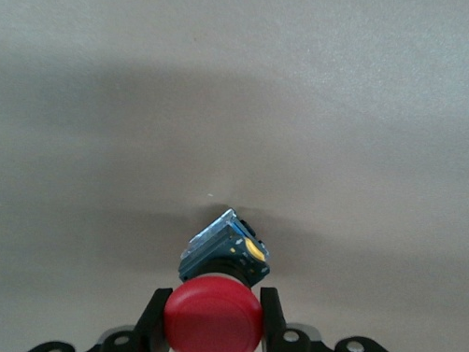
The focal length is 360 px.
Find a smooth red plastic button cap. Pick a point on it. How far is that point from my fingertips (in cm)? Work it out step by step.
Where the fingertips would meet: pixel (216, 308), depth ≈ 16.4 cm
Smooth red plastic button cap: pixel (212, 313), depth ≈ 13.1 cm
Forward = object depth - fingertip depth = 13.1 - 16.4 = -3.3 cm
Right of the fingertips ≈ 0.1 cm
Down from the fingertips ≈ -1.1 cm
Total distance = √(forward² + right² + down²) = √((-3.3)² + 0.1² + (-1.1)²) = 3.5 cm
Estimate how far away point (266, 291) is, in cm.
15.4
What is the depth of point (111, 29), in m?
0.18
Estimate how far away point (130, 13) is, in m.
0.18
